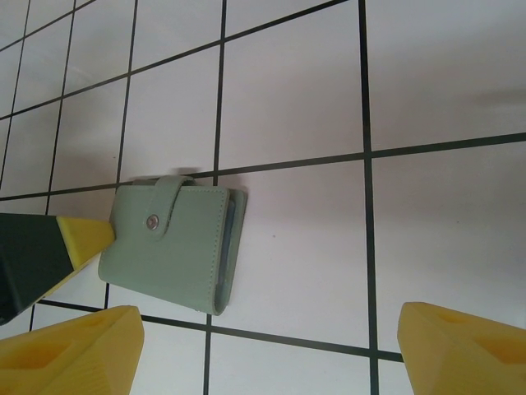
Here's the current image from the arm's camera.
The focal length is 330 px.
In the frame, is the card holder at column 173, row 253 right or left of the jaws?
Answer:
Left.
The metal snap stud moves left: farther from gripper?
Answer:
Yes.
